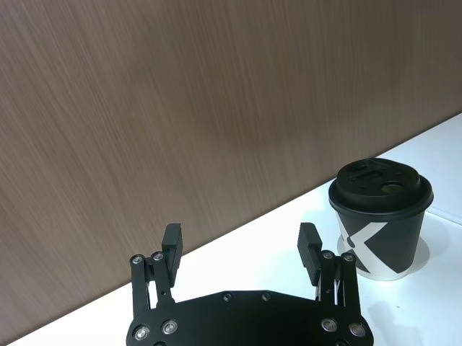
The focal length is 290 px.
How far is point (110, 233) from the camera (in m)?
0.360
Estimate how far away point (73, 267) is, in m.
0.352
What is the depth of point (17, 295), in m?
0.332
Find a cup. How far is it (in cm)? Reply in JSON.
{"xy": [380, 197], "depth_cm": 24.4}
